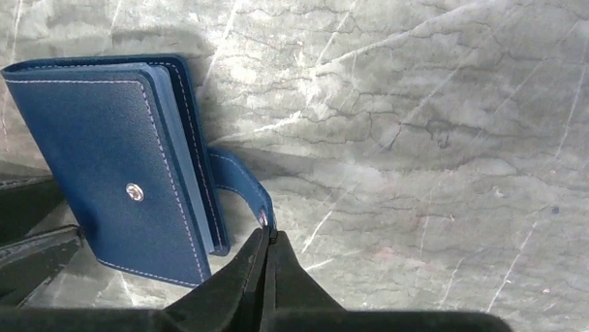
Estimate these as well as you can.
How far ahead along the tool axis is the wallet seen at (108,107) from the TCP?
=> 1.5 inches
Left or right: which way must the jaws travel to line up with the wallet?
=> left
